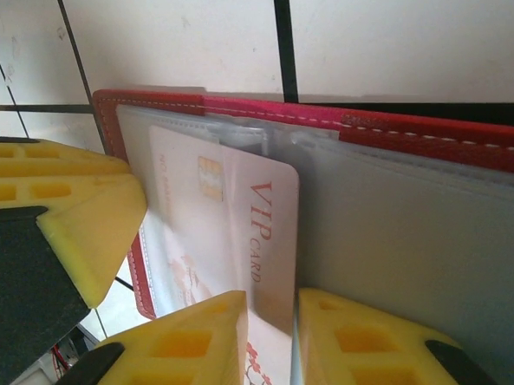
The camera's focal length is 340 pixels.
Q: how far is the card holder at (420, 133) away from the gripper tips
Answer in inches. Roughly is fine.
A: 2 inches, roughly.
